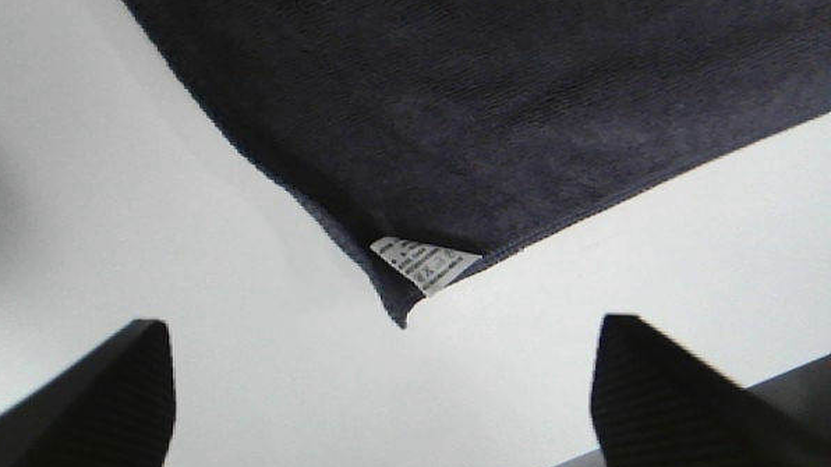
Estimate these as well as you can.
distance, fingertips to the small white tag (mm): 110
